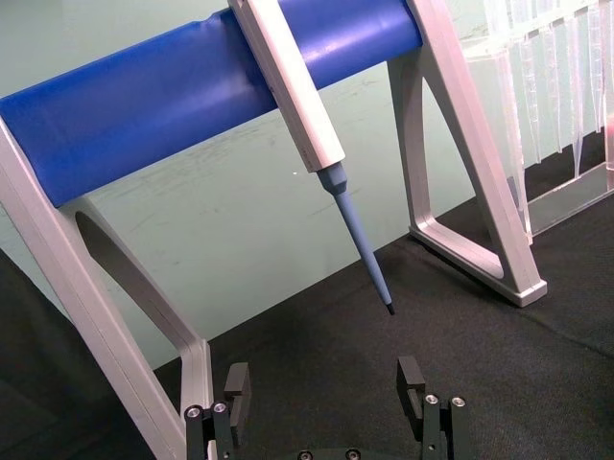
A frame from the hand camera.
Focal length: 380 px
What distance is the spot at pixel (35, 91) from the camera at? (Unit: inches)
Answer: It's 8.5 in away.
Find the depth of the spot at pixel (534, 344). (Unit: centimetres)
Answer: I'd estimate 25.9 cm.
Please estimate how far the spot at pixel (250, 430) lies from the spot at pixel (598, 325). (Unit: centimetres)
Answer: I'd say 25.6 cm.
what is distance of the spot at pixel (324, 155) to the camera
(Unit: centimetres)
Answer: Close to 21.8 cm.
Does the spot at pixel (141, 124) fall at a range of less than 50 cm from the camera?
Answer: Yes.
